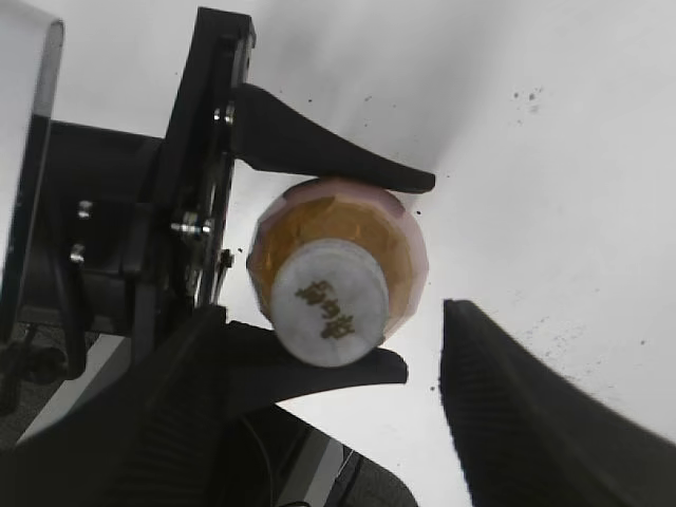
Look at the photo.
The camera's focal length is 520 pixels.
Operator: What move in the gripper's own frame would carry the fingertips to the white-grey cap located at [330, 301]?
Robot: 0.001 m left, 0.008 m up, 0.005 m forward
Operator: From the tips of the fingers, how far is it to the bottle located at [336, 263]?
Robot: 0.018 m
